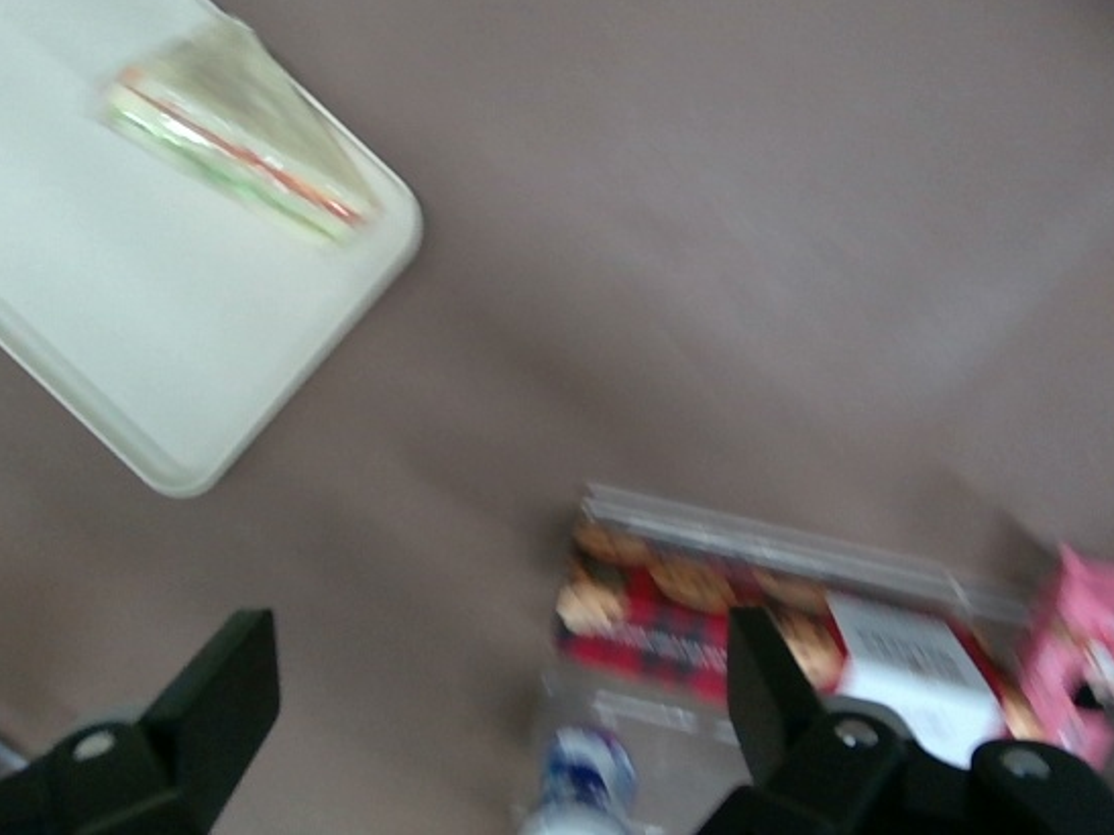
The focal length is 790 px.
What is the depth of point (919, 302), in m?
0.47
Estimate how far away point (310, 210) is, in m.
0.48
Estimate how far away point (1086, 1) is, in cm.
43.8
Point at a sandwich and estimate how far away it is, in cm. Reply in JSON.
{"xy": [235, 157], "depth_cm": 42.5}
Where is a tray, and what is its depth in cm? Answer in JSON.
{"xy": [21, 204], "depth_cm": 51.8}
